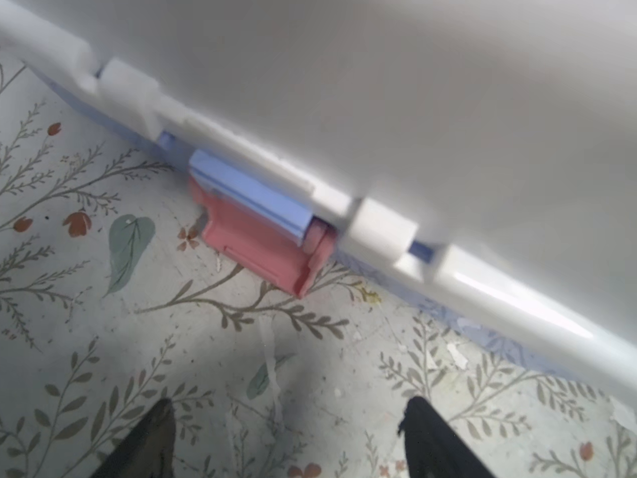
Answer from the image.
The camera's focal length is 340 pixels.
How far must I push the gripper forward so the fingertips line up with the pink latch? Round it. 6 centimetres
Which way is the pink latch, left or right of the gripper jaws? left
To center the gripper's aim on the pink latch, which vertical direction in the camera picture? up
